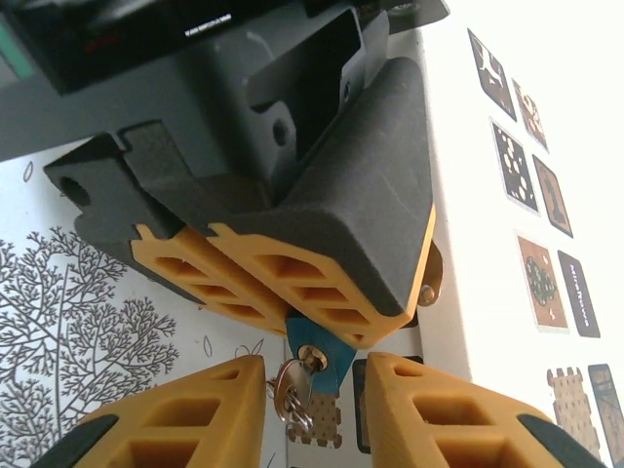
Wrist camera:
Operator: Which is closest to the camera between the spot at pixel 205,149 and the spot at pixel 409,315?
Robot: spot at pixel 205,149
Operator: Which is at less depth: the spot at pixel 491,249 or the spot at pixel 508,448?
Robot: spot at pixel 508,448
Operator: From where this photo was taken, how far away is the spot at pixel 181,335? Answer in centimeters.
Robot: 13.5
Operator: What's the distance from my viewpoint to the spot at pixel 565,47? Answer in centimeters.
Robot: 44.5
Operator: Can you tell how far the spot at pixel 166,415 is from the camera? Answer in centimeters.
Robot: 7.0
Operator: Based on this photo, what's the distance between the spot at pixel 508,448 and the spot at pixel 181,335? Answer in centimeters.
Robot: 10.8
